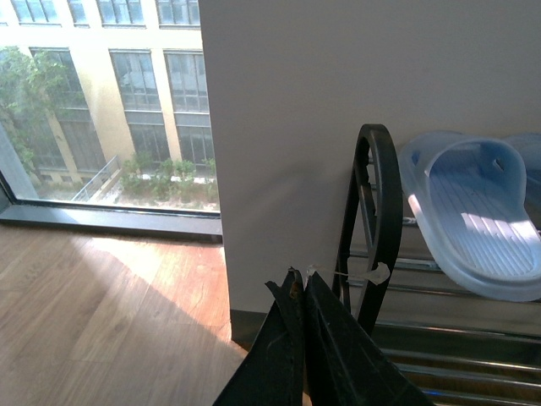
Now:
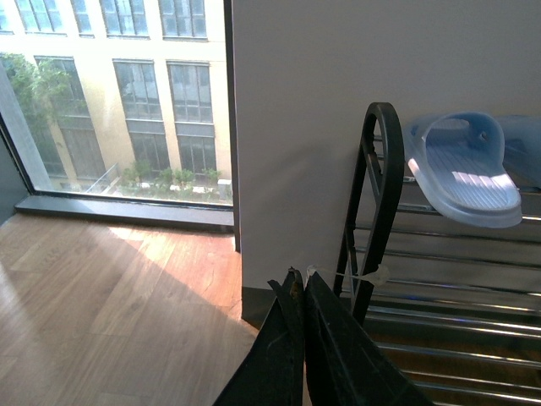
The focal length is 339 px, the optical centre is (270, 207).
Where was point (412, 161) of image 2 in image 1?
[412, 197]
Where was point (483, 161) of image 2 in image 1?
[499, 198]
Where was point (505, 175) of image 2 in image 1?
[527, 222]
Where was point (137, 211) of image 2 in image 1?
[123, 221]
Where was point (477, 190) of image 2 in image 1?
[493, 244]
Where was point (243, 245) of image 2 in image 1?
[229, 268]
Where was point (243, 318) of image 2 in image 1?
[232, 339]
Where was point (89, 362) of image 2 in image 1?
[68, 393]
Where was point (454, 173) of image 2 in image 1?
[464, 216]
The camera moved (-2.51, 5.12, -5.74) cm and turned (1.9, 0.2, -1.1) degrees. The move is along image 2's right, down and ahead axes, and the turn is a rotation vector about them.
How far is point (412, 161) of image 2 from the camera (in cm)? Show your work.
Same point in image 1: (412, 197)
Lens distortion: small
With the camera's turn undone = (412, 197) rotated by (-1.9, -0.2, 1.1) degrees = (411, 211)
Disparity in y = 211 - 161 = 50 px
Pixels from centre = 211 - 207 = 4 px
Depth = (focal length · move down - pixels from centre · move ahead) / disparity = (339 · 5.12 - 4 · (-5.74)) / 50 = (1735.68 - (-22.96)) / 50 = 1758.64 / 50 = 35.2 cm
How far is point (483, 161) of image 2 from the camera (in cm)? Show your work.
Same point in image 1: (499, 198)
Lens distortion: small
With the camera's turn undone = (499, 198) rotated by (-1.9, -0.2, 1.1) degrees = (497, 214)
Disparity in y = 214 - 161 = 53 px
Pixels from centre = 214 - 207 = 7 px
Depth = (focal length · move down - pixels from centre · move ahead) / disparity = (339 · 5.12 - 7 · (-5.74)) / 53 = (1735.68 - (-40.18)) / 53 = 1775.86 / 53 = 33.5 cm
